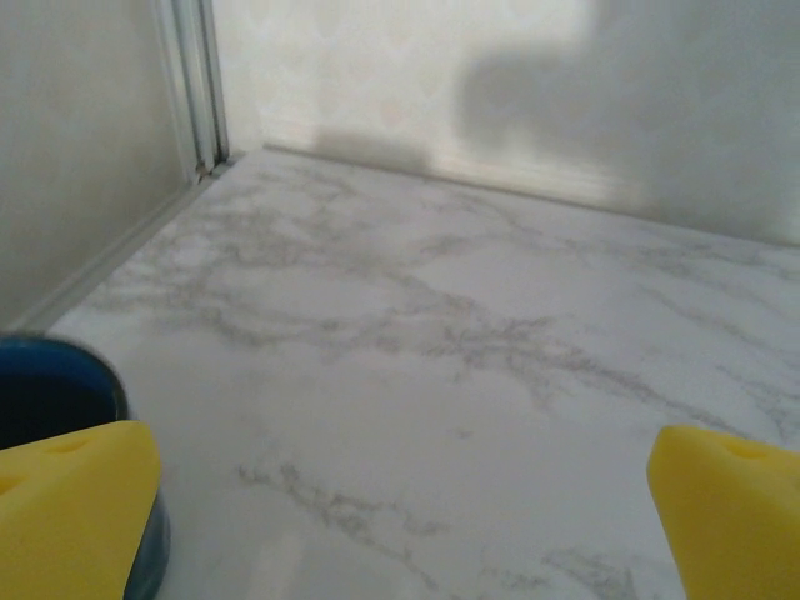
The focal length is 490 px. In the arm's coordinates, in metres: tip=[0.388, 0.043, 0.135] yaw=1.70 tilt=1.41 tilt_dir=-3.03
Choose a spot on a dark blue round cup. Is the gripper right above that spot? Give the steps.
Dark blue round cup: at (50, 400)
Where the gripper would land: below the picture
Error right in the picture ≈ -0.120 m
Error up in the picture ≈ 0.053 m
Picture right, in the arm's axes = (cos(yaw), sin(yaw)) = (cos(1.70), sin(1.70)) = (-0.129, 0.992)
Picture up, in the arm's axes = (-sin(yaw), cos(yaw)) = (-0.992, -0.129)
Move = error right · picture right + error up · picture up = -0.120 · (-0.129, 0.992) + 0.053 · (-0.992, -0.129) = (-0.037, -0.126) m
New position = tip + move = (0.388, 0.043) + (-0.037, -0.126) = (0.351, -0.083) m
Length of the move = √((-0.037)² + (-0.126)²) = 0.131 m
Lined up (within 0.02 m)? 0.131 ≥ 0.02, so no
